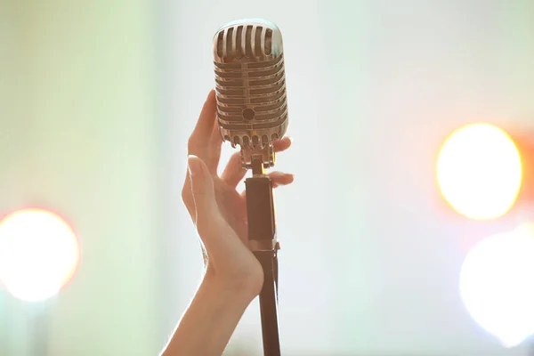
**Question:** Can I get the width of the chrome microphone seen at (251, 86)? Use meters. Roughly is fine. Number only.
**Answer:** 0.08

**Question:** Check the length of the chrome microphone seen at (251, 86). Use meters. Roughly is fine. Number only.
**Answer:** 0.17

